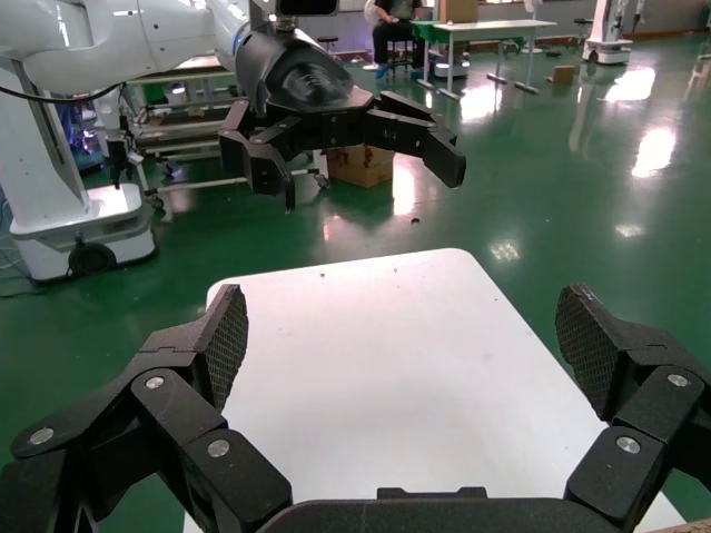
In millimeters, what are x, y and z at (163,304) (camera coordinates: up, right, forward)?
(-153, -772, 1963)

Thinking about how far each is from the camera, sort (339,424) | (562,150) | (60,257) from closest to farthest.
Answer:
1. (339,424)
2. (60,257)
3. (562,150)

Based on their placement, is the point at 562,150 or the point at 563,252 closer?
the point at 563,252

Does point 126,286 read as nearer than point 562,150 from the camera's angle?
Yes

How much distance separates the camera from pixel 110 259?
7.098 ft

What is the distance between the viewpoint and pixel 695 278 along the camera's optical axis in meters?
1.88

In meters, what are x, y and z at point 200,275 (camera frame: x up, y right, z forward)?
(-0.040, -0.673, 2.131)

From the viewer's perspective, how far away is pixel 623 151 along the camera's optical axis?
9.878 ft

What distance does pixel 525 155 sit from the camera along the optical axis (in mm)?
3015

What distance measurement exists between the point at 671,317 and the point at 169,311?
1878 mm

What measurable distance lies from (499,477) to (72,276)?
6.986 feet

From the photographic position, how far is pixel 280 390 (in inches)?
28.14

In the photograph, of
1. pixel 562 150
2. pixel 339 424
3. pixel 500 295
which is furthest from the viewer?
pixel 562 150

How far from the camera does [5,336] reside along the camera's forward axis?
1833 millimetres

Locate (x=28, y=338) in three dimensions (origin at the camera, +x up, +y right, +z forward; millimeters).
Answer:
(-268, -1211, 1810)

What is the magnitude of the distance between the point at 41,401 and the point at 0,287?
85.5 centimetres

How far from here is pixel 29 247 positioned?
2.01m

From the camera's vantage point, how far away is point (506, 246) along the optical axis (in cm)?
215.5

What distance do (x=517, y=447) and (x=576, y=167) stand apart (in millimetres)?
2606

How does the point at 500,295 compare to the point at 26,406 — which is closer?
the point at 500,295

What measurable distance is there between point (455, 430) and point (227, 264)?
5.642 ft

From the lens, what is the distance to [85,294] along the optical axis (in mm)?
2049

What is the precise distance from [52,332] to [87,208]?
1.674ft
